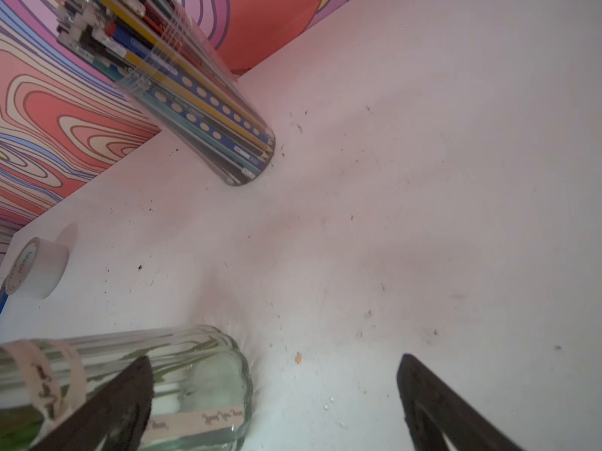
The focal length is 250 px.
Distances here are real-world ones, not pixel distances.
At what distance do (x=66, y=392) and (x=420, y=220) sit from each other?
232 mm

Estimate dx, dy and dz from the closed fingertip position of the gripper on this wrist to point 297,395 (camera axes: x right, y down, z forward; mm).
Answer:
(5, 69, 96)

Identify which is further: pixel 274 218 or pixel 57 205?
pixel 57 205

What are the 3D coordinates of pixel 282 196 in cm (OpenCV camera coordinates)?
(-2.1, -2.9, 26.7)

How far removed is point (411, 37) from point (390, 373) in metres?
0.296

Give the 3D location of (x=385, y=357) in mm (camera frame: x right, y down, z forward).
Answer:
(56, 84, 178)

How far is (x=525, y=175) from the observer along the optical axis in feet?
0.609

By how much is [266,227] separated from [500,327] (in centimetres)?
19.1

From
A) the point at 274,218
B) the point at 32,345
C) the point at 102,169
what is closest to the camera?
the point at 32,345

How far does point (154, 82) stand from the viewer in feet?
0.612

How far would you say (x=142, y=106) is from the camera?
0.204 m

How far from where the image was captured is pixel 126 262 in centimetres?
34.4

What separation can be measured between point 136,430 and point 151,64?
20.9 centimetres

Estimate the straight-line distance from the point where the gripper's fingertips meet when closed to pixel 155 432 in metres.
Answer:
0.094

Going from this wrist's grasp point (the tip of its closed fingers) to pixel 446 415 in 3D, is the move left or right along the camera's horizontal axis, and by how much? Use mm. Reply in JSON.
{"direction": "right", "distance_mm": 48}

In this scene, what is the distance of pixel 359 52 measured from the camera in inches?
11.75

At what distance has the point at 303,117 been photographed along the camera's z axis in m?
0.297

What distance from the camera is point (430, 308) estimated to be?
0.178m

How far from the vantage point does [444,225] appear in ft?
0.635

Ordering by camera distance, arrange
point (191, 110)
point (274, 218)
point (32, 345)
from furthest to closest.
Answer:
point (274, 218), point (191, 110), point (32, 345)

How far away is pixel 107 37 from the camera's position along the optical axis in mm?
155

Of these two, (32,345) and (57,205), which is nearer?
(32,345)

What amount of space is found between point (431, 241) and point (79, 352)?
22.8 centimetres

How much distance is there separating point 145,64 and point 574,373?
12.33 inches

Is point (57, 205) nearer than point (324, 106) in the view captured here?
No

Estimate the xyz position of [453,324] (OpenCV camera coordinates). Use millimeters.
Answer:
(95, 59, 170)

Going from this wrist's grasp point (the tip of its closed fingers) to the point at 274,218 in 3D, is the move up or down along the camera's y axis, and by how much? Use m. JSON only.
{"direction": "up", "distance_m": 0.057}
